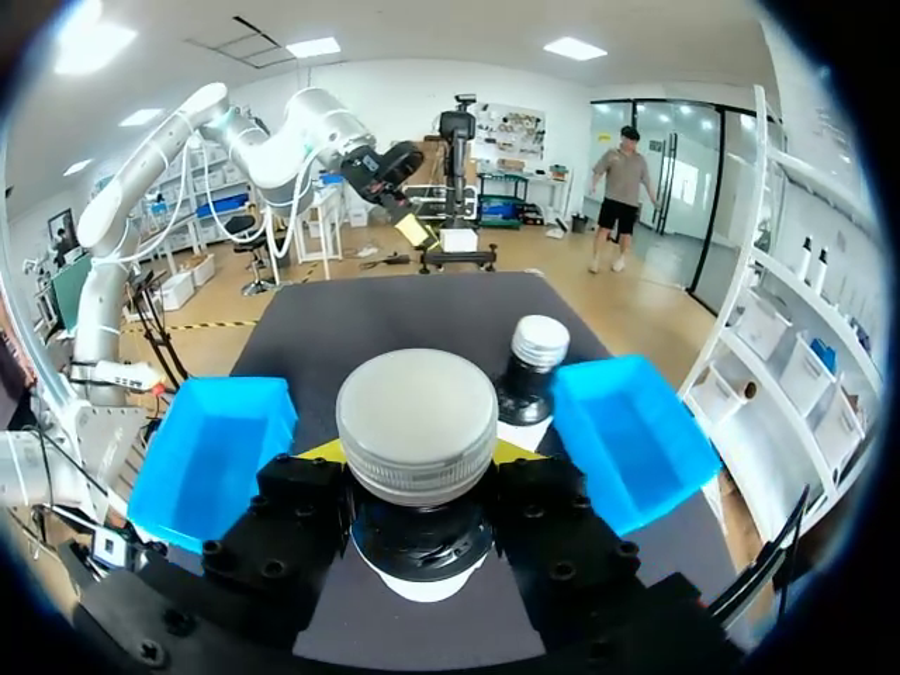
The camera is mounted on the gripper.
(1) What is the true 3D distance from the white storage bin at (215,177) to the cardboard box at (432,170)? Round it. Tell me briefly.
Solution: I get 323cm.
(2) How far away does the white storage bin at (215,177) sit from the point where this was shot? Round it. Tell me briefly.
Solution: Looks like 308cm.
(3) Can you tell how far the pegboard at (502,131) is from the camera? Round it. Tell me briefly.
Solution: Maybe 354cm.
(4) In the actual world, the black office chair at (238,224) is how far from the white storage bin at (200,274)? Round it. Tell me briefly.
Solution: Looks like 77cm.
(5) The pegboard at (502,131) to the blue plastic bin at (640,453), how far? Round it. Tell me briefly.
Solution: Around 450cm.
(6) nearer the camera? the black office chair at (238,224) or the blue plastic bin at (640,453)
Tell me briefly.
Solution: The blue plastic bin, by the look of it.
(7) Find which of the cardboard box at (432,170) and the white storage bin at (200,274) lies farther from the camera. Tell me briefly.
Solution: the cardboard box
